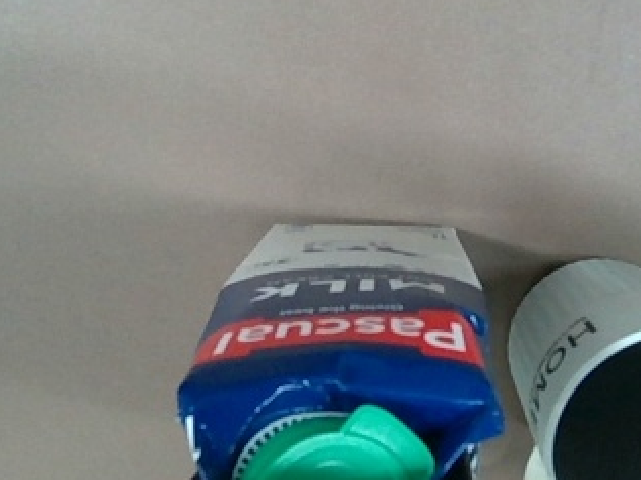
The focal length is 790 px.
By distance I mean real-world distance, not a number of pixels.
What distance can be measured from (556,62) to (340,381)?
0.684 feet

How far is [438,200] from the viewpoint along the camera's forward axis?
1.037 ft

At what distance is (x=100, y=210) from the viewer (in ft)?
1.078

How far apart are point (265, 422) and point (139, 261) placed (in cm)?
20.7

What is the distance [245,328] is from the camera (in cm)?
16.1

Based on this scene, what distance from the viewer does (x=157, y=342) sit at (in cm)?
33.8

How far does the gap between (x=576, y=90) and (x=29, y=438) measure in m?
0.273

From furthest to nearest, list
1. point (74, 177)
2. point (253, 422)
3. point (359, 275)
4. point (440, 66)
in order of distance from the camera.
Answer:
point (74, 177) → point (440, 66) → point (359, 275) → point (253, 422)

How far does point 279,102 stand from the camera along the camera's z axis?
314 millimetres

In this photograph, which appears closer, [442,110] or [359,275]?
[359,275]

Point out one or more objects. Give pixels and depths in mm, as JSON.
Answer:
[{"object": "milk", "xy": [338, 393], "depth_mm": 137}]

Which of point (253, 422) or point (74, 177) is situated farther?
point (74, 177)

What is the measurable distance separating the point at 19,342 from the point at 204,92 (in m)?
0.133

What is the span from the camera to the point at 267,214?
0.323 metres

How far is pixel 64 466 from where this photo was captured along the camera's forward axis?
0.354m

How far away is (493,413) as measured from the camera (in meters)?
0.138

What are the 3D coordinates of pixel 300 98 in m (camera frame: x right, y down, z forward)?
(-0.008, -0.056, 0.313)

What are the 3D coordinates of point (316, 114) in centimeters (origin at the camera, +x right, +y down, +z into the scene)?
(-0.1, -5.0, 31.3)
